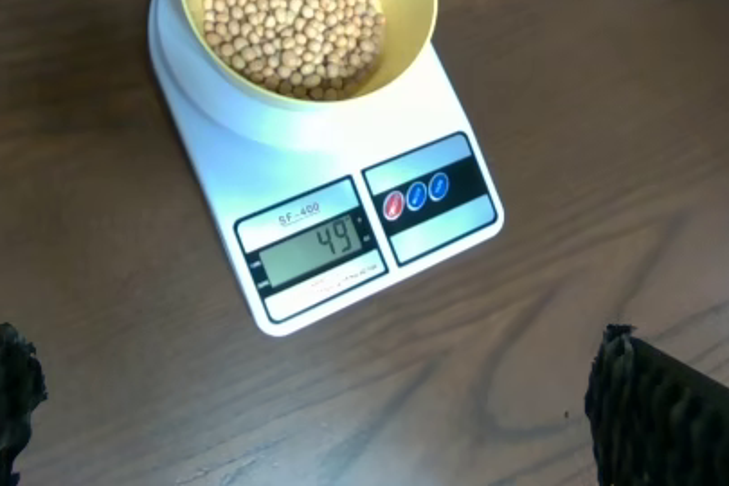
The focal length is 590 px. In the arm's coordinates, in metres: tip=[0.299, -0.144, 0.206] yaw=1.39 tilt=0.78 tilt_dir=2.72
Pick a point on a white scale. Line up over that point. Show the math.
White scale: pixel (348, 189)
Spot straight below the gripper: (219, 350)
Gap right in the picture ≈ 0.061 m
Gap up in the picture ≈ 0.080 m
Picture right, in the arm's axes = (cos(yaw), sin(yaw)) = (cos(1.39), sin(1.39)) = (0.180, 0.984)
Picture up, in the arm's axes = (-sin(yaw), cos(yaw)) = (-0.984, 0.180)
Move = gap right × picture right + gap up × picture up = 0.061 × (0.180, 0.984) + 0.080 × (-0.984, 0.180) = (-0.068, 0.074) m
Target = tip + move = (0.299, -0.144) + (-0.068, 0.074) = (0.231, -0.070) m
Distance to move = √((-0.068)² + 0.074²) = 0.100 m
Lined up to begin with (within 0.02 m)? 0.100 ≥ 0.02, so no
